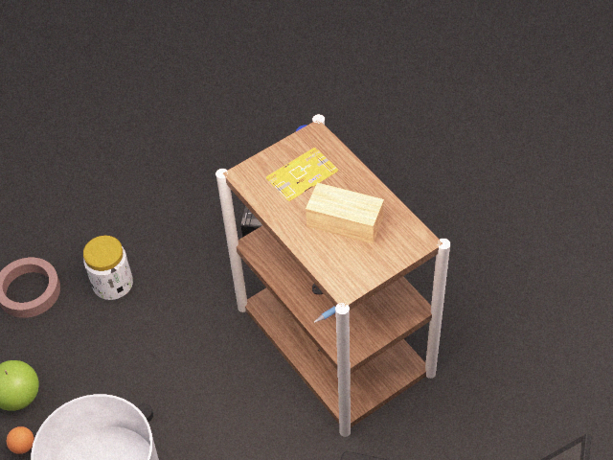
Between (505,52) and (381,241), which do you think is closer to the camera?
(381,241)

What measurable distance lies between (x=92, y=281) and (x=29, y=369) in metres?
0.181

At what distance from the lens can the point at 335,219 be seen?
4.673ft

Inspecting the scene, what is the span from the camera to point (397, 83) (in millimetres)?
2077

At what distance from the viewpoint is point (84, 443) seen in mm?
1655

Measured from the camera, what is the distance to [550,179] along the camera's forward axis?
192.6 centimetres

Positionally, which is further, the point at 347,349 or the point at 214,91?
the point at 214,91

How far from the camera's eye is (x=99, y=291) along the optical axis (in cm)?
179.3

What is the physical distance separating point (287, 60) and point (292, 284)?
66.0cm

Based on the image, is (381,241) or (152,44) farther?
(152,44)

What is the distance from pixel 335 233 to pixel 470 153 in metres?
0.596

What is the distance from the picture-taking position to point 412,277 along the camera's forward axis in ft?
5.955

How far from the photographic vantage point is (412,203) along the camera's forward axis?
1906mm

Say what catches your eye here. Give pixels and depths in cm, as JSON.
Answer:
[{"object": "ball", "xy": [20, 440], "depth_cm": 162.5}]

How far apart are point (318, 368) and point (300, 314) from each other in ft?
0.539

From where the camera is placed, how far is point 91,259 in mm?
1742

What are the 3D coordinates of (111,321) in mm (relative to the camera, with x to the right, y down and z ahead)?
(-315, 148, 1786)

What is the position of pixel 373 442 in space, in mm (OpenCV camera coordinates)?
(99, 315, 1642)
